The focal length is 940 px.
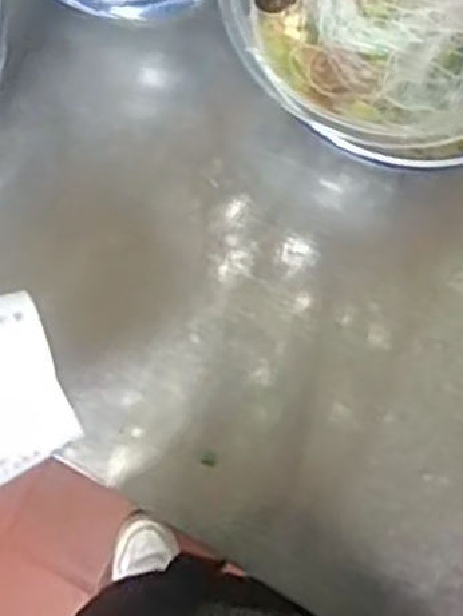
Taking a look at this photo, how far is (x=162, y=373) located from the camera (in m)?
0.523

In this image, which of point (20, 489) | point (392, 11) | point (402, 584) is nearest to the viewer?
point (392, 11)

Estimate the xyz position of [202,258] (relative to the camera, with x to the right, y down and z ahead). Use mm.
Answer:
(-16, -28, 527)

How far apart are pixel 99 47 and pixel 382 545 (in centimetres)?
31.8

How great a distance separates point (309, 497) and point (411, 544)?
57 mm

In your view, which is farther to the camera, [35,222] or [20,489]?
[20,489]

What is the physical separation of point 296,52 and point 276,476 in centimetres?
22.6

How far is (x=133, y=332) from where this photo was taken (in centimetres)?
52.5

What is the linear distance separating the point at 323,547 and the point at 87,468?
130 millimetres

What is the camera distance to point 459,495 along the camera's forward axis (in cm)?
51.3

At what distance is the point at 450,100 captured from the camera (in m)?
0.434

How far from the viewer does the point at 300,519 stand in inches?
20.32

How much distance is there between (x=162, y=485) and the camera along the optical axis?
51.6 cm

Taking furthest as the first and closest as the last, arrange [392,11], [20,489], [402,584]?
[20,489] → [402,584] → [392,11]

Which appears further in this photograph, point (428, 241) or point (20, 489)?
point (20, 489)

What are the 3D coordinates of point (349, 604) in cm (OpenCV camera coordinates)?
(6.1, 15.1, 51.0)

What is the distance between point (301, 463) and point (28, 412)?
17.7cm

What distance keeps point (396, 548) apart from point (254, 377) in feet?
0.375

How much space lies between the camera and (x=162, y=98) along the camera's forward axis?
0.534 m

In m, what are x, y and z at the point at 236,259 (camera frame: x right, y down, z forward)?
(0.003, -0.027, 0.526)

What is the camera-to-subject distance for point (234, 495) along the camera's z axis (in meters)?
0.517

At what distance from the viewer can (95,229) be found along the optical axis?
0.530m

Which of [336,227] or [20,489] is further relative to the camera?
[20,489]
